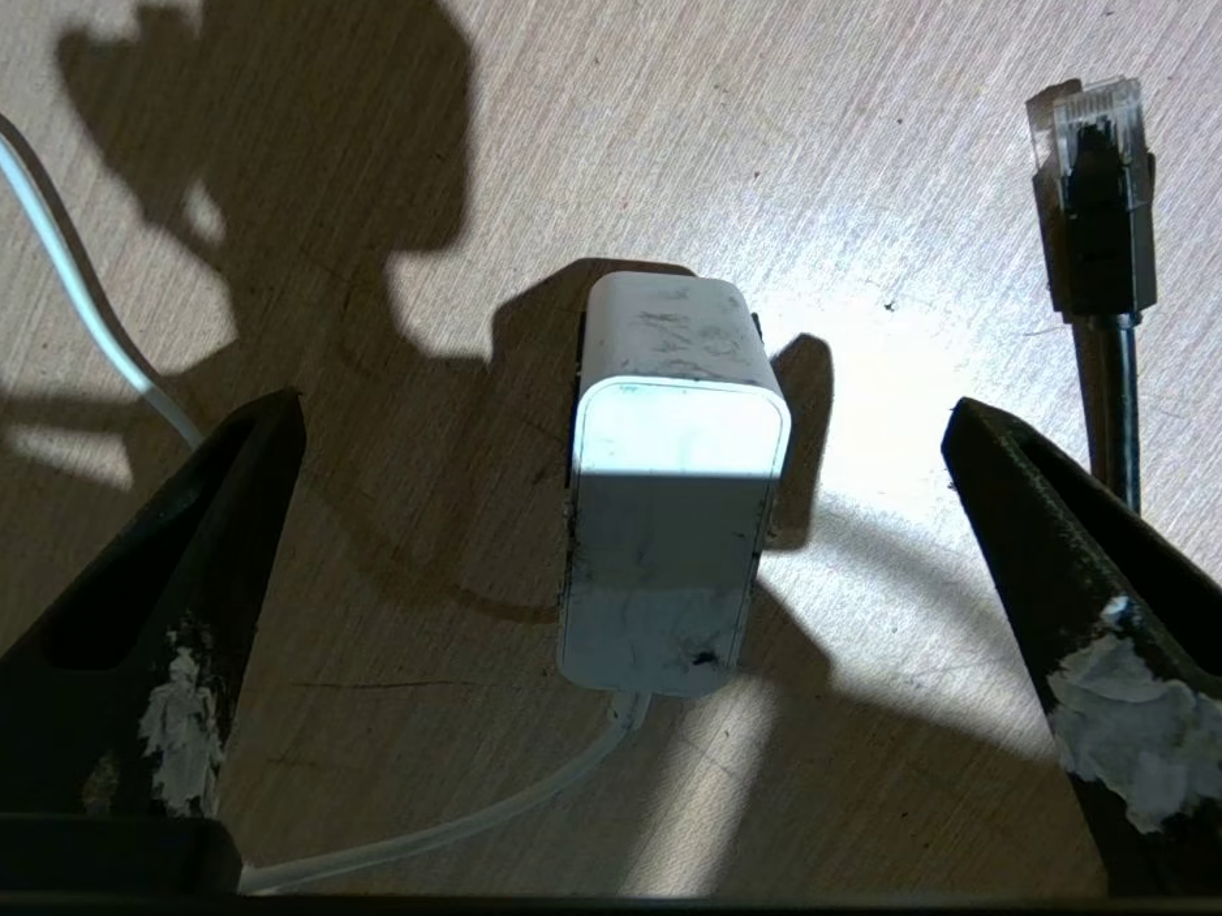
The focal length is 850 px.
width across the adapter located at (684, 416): 2.6 centimetres.
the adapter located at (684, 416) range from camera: 10.4 centimetres.
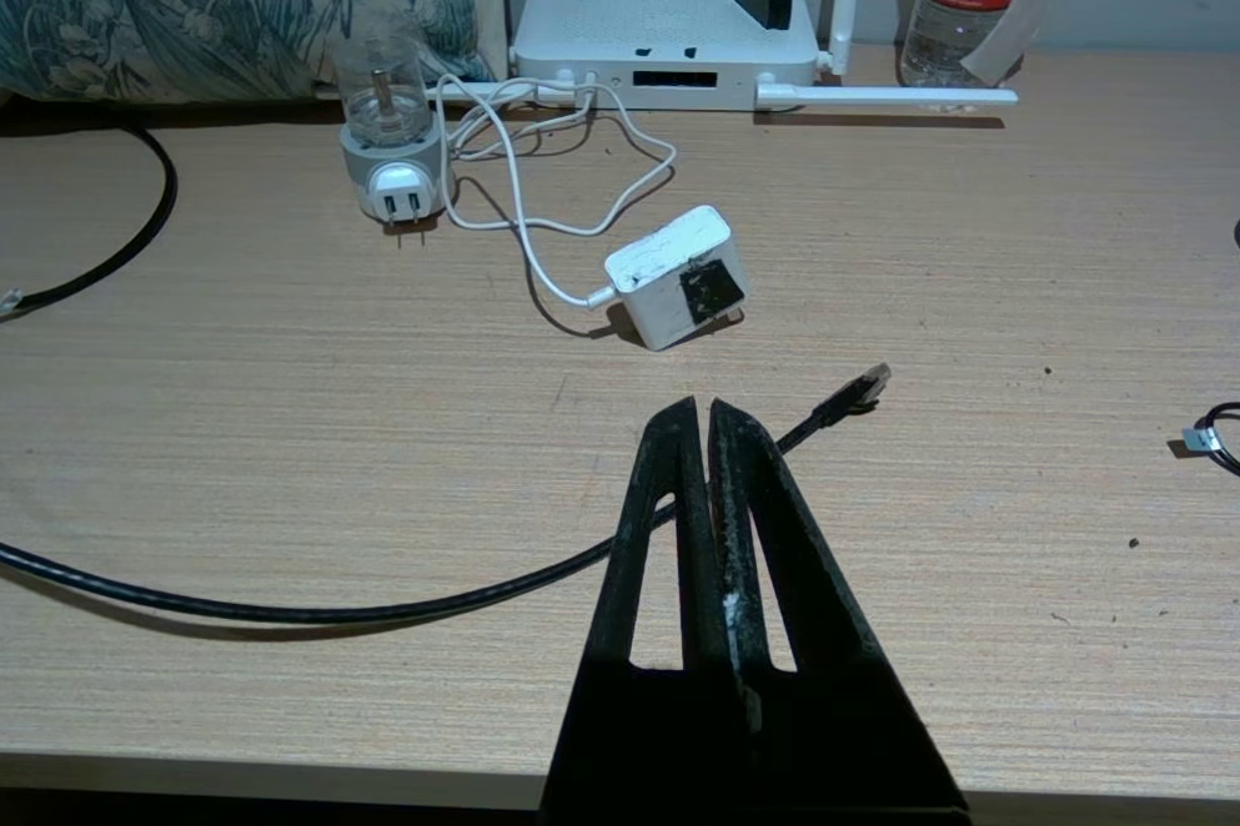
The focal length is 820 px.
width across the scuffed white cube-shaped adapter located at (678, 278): 5.8 centimetres.
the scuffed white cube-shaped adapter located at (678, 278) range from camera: 38.2 centimetres.
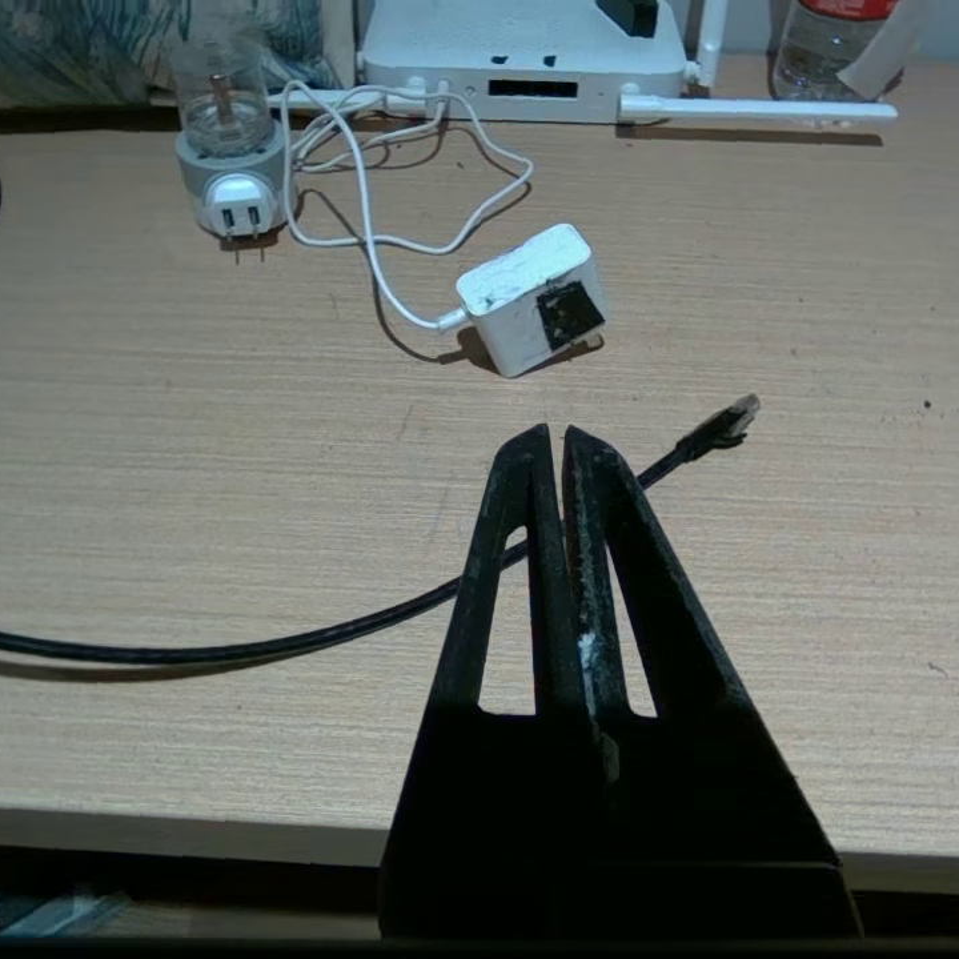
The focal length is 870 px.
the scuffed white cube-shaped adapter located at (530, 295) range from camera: 38.0 centimetres.
